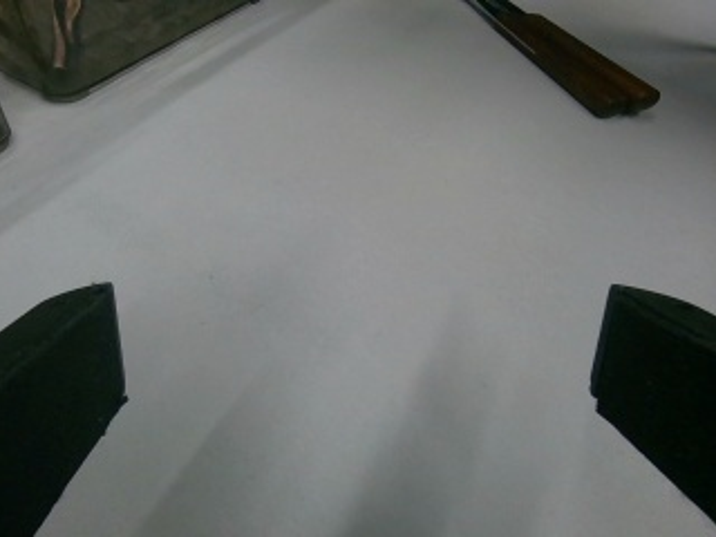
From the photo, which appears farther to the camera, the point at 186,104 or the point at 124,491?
the point at 186,104

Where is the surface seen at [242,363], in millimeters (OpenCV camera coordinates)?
(-33, 27, 137)

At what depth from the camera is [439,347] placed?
15.5cm

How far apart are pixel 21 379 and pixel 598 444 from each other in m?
0.147

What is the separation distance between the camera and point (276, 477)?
120 mm

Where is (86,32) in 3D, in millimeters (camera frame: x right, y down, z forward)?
(-107, -93, 181)

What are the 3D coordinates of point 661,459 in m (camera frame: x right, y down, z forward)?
(0.044, 0.028, 0.074)

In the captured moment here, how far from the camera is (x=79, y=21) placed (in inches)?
6.94

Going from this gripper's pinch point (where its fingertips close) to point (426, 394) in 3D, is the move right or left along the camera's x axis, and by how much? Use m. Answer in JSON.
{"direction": "right", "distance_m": 0.021}

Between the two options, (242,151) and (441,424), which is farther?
(242,151)

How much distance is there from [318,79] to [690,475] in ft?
0.717

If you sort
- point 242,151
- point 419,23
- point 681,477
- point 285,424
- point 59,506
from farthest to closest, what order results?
point 419,23 → point 242,151 → point 285,424 → point 59,506 → point 681,477

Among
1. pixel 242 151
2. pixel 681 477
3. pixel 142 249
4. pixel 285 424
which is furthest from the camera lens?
pixel 242 151

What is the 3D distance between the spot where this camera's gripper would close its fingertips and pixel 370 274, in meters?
0.054

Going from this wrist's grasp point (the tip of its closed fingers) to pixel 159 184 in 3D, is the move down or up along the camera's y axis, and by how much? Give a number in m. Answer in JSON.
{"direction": "up", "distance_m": 0.039}

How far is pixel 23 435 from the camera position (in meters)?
0.058

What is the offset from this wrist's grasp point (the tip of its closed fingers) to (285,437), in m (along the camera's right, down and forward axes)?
(-0.018, 0.037, 0.013)

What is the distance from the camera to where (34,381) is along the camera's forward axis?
0.060m

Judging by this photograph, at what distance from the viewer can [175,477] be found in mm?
115

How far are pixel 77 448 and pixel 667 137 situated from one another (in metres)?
0.296

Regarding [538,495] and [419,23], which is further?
[419,23]

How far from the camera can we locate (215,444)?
122mm

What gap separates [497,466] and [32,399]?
0.116 metres

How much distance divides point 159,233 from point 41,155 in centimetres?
6.1

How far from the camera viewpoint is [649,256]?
20.3 cm

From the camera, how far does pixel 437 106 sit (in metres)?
0.244

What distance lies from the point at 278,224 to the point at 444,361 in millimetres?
74
